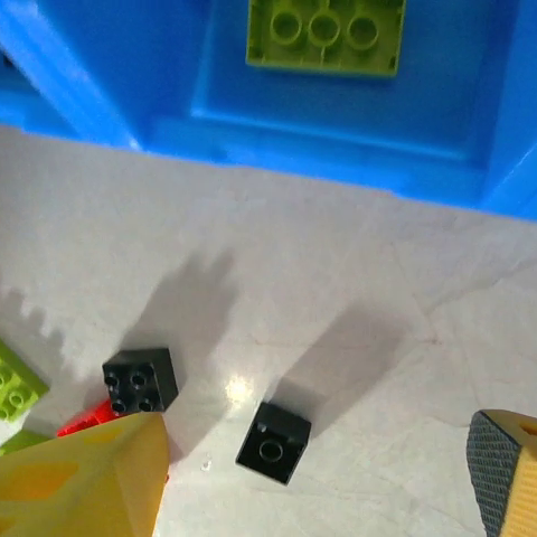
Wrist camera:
For the red lego near [86, 416] and the black cube near [278, 436], the object farther from the fingertips of the gripper is the red lego.
Carrying the lime-green lego near [322, 36] to the red lego near [86, 416] means a horizontal move to the left in the frame.
Looking at the image, the lime-green lego near [322, 36] is positioned relative to the black cube near [278, 436] in this vertical direction: up.
